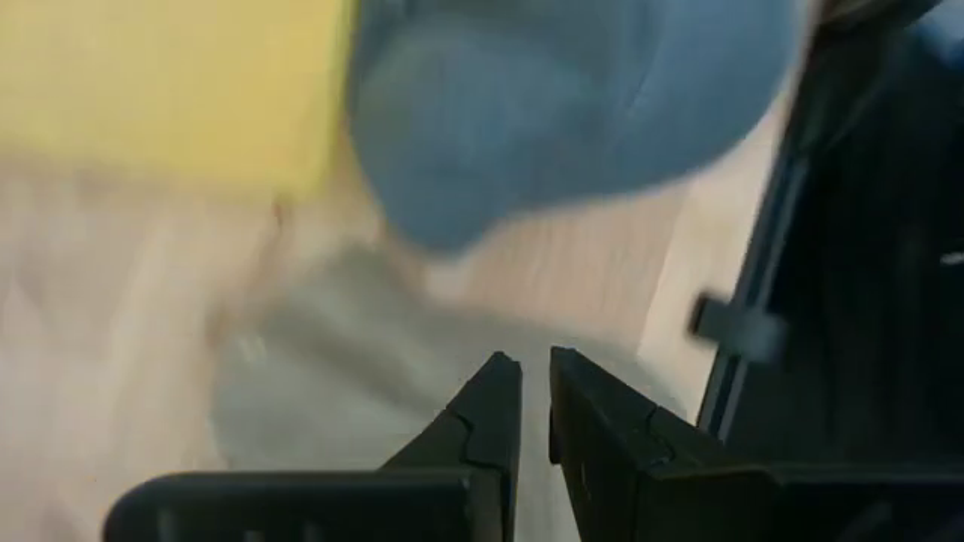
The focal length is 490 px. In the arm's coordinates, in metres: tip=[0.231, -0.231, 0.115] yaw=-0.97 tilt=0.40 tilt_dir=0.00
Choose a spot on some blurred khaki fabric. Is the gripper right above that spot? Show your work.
Blurred khaki fabric: pixel (333, 378)
Where the gripper would land: (444, 309)
Offset right in the image ≈ -0.052 m
Offset up in the image ≈ -0.032 m
Image right, in the arm's axes = (cos(yaw), sin(yaw)) = (cos(-0.97), sin(-0.97)) = (0.565, -0.825)
Image up, in the arm's axes = (-sin(yaw), cos(yaw)) = (0.825, 0.565)
Move = offset right · image right + offset up · image up = -0.052 · (0.565, -0.825) + (-0.032) · (0.825, 0.565) = (-0.056, 0.025) m
New position = tip + move = (0.231, -0.231) + (-0.056, 0.025) = (0.175, -0.206) m
Distance to move = √((-0.056)² + 0.025²) = 0.061 m
Lined up (within 0.02 m)? 0.061 ≥ 0.02, so no
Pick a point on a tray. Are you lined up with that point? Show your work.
Tray: pixel (167, 76)
Where the gripper would land: (444, 309)
Offset right in the image ≈ -0.122 m
Offset up in the image ≈ 0.104 m
Image right, in the arm's axes = (cos(yaw), sin(yaw)) = (cos(-0.97), sin(-0.97)) = (0.565, -0.825)
Image up, in the arm's axes = (-sin(yaw), cos(yaw)) = (0.825, 0.565)
Move = offset right · image right + offset up · image up = -0.122 · (0.565, -0.825) + 0.104 · (0.825, 0.565) = (0.017, 0.159) m
New position = tip + move = (0.231, -0.231) + (0.017, 0.159) = (0.248, -0.072) m
Distance to move = √(0.017² + 0.159²) = 0.160 m
Lined up (within 0.02 m)? 0.160 ≥ 0.02, so no
